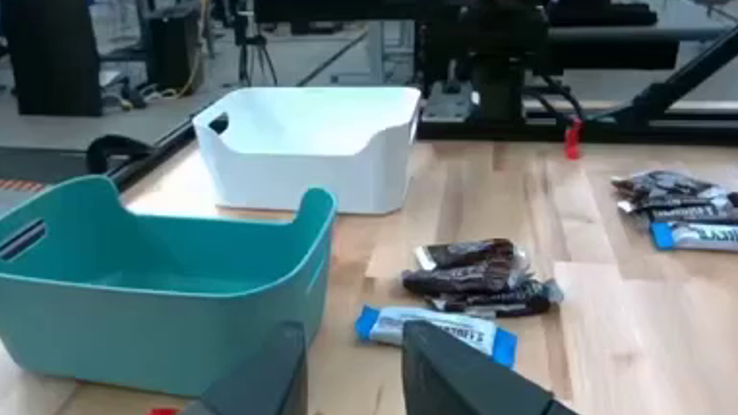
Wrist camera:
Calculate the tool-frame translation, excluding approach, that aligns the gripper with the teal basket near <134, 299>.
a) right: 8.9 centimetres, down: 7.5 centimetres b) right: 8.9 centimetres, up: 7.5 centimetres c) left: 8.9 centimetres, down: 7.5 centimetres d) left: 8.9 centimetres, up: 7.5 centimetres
c)
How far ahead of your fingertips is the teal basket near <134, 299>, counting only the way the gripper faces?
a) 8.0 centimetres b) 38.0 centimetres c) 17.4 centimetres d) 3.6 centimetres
c)
